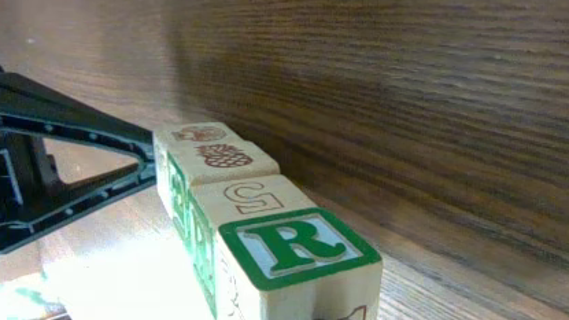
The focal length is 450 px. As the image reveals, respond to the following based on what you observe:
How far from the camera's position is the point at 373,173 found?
0.13m

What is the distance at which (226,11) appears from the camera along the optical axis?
18.4 centimetres

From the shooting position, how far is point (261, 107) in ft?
0.57

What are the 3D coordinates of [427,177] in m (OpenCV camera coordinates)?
(0.038, 0.005, 0.116)

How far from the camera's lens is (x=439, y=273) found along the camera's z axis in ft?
0.39

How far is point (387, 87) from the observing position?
4.81 inches

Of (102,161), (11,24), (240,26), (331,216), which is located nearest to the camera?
(331,216)

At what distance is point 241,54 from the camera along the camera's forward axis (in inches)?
7.08

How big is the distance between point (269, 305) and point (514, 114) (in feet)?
0.22

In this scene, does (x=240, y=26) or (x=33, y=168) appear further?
(x=33, y=168)

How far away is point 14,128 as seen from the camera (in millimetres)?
176

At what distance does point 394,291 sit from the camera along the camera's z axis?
0.13 metres

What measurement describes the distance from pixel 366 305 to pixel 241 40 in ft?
0.39

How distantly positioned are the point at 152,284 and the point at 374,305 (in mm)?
269

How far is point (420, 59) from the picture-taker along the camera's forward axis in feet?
0.37

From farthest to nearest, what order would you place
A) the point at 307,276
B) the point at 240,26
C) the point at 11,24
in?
1. the point at 11,24
2. the point at 240,26
3. the point at 307,276

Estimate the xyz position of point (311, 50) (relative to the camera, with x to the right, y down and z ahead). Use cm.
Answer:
(0.9, -3.5, 14.5)

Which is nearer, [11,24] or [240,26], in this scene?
[240,26]

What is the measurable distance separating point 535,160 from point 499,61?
0.076 feet

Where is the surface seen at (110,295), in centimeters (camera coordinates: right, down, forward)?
(-17.2, 13.6, 45.8)

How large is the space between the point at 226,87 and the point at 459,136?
11.4 cm

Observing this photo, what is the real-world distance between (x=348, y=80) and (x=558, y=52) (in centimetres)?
6.1

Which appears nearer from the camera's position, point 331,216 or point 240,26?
point 331,216
